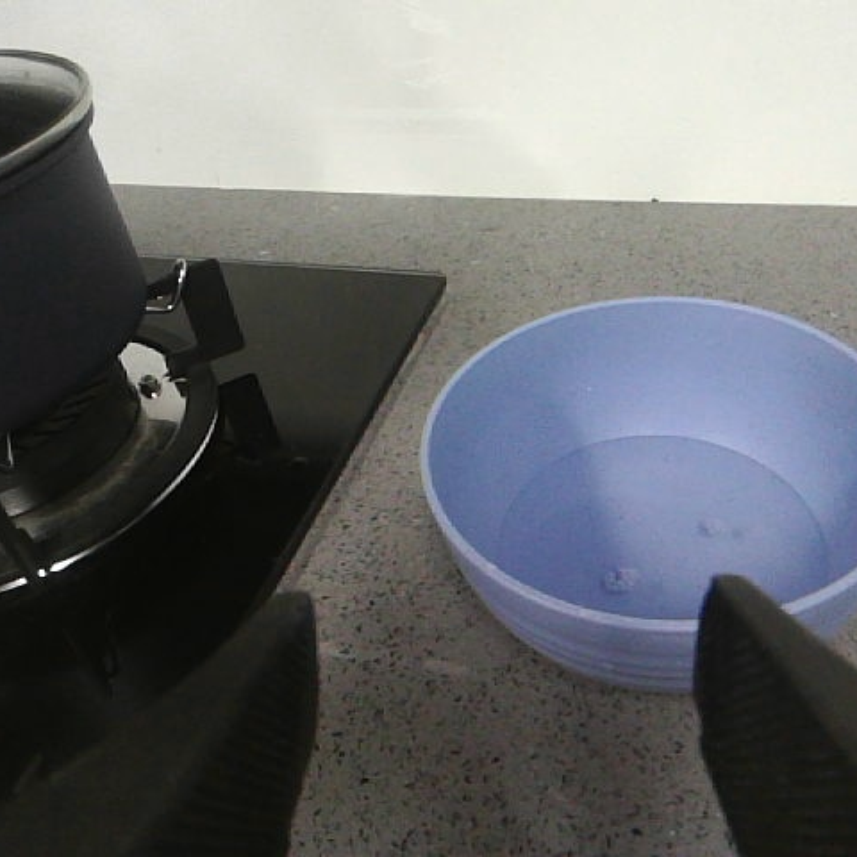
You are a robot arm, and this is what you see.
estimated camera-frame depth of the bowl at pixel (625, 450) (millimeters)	338
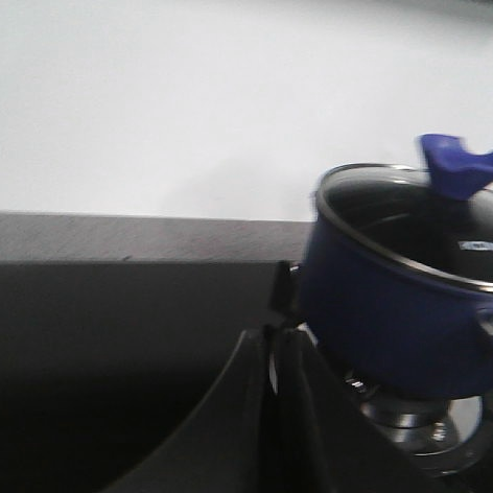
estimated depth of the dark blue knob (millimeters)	308
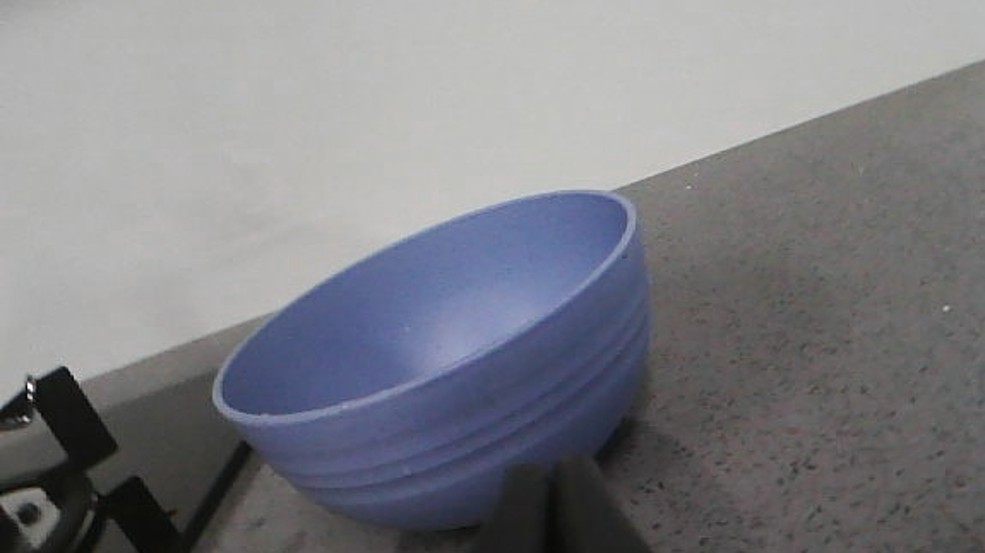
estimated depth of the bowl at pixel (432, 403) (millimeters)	212
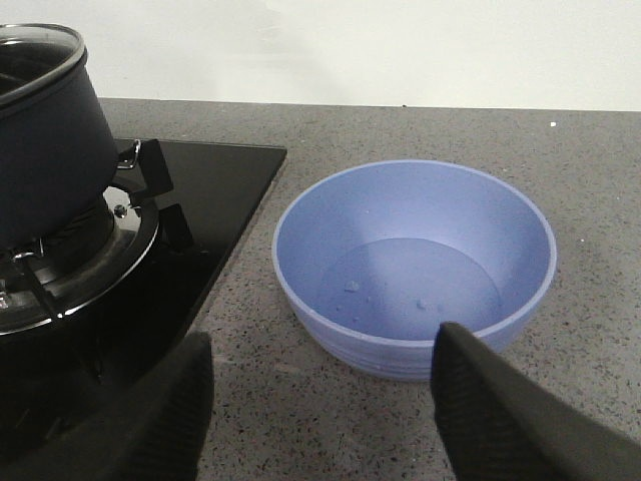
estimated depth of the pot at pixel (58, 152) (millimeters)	296
